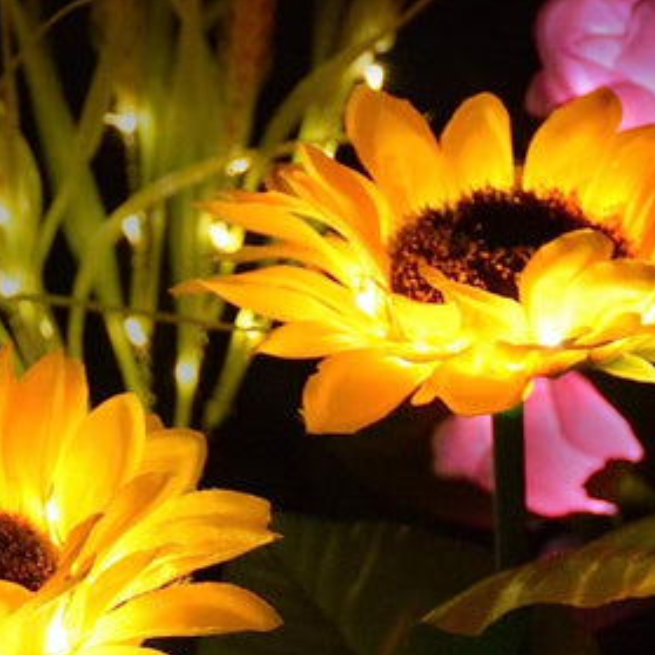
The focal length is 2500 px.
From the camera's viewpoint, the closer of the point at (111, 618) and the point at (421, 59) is the point at (111, 618).
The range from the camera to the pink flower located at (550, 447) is 69.8 cm.
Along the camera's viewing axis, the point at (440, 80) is 78.2 cm out.
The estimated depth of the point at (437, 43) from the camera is 78.9 cm.
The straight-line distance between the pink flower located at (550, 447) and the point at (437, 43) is 15.8 cm.
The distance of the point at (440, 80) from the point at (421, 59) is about 1.1 cm.
